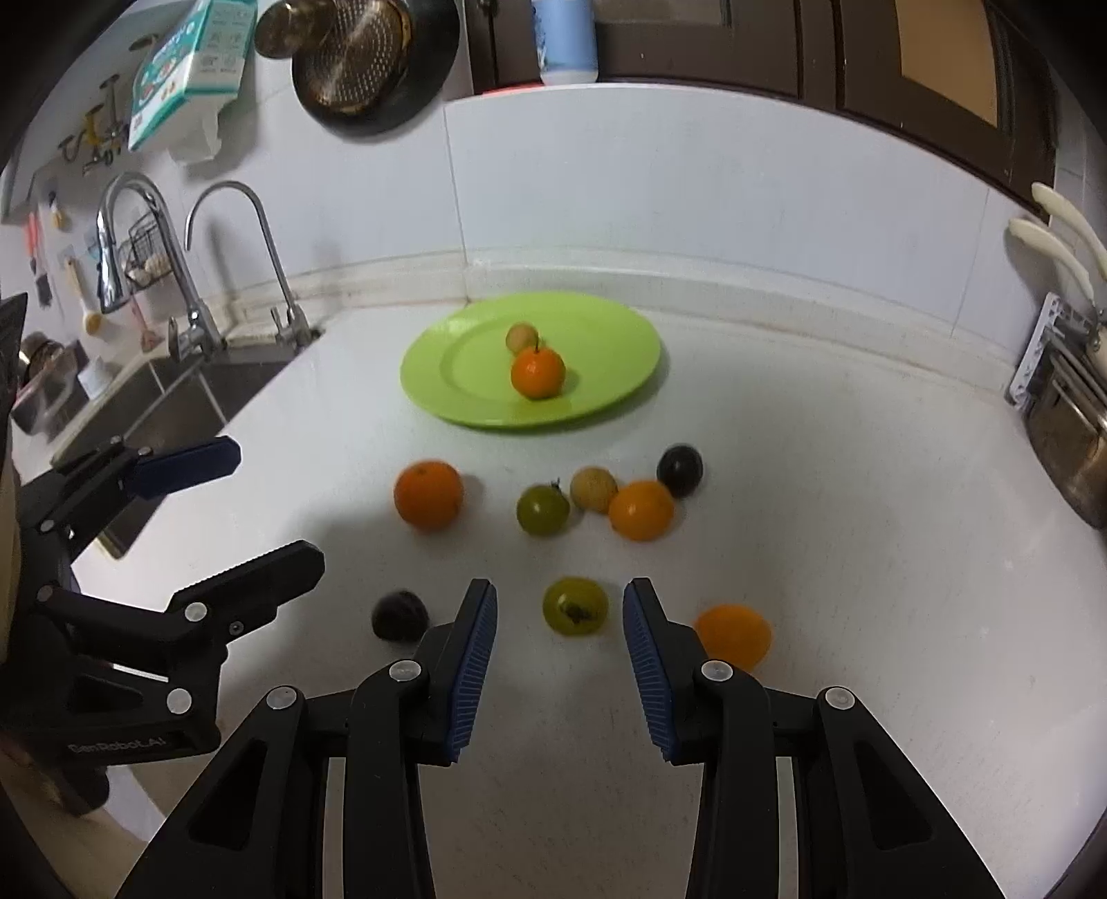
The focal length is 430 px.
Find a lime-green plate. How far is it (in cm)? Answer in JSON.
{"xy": [455, 373], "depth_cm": 34.5}
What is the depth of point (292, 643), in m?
0.187
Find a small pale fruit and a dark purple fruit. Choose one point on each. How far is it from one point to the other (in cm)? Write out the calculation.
Small pale fruit: at (593, 488), depth: about 22.8 cm
Dark purple fruit: at (682, 466), depth: about 23.2 cm
Gap in the image plane: about 5.2 cm
Depth gap = 23.2 - 22.8 = 0.4 cm
Distance = sqrt(gap in the image plane^2 + depth gap^2) = sqrt(5.2^2 + 0.4^2) = 5.2 cm
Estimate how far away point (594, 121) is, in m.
0.297
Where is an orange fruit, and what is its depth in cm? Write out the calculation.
Pixel: (428, 491)
Edges: (428, 460), (428, 530)
Size in pixels = 530 - 460 = 70 px
Actual size: about 3.9 cm
Depth = focal length * actual size / size in pixels = 430 * 3.9 / 70 = 24.0 cm
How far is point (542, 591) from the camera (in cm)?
20.8
